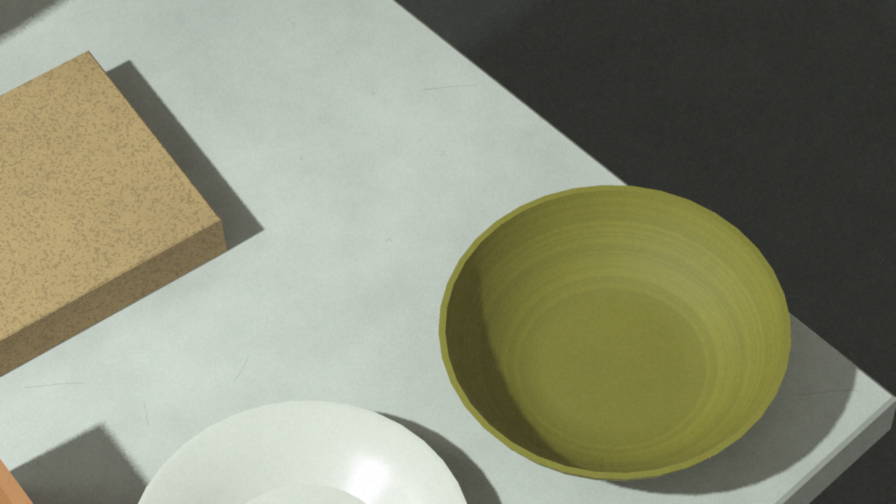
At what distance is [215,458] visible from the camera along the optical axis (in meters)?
1.024

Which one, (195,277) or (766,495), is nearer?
(766,495)

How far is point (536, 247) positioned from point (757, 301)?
10.4 cm

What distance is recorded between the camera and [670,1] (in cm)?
226.1

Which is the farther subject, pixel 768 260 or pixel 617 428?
pixel 768 260

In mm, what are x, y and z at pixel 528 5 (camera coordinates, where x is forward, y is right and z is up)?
(2263, 77, 237)

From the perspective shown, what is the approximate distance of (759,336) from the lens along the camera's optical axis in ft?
3.432

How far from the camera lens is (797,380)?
41.63 inches

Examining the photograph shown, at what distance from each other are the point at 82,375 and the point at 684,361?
0.272 meters

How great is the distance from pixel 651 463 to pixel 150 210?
26.1cm

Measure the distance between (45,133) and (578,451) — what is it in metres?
0.299

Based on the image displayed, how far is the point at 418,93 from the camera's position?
1.159 m

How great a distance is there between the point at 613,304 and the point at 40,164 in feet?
0.904

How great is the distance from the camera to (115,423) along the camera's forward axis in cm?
105.4

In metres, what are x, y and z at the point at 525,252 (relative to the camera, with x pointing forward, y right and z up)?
(1.077, 0.035, 0.000)

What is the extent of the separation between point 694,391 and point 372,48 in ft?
0.831

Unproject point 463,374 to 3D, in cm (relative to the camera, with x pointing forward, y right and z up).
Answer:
(103.3, 0.7, -5.4)

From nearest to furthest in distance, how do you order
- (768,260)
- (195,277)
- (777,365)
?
(777,365)
(195,277)
(768,260)

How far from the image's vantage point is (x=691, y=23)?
2.245m

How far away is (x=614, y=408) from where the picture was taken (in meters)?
1.047

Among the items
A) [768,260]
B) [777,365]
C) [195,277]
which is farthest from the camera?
[768,260]

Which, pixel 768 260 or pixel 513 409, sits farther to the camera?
pixel 768 260

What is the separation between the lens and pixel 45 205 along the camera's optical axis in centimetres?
109.3
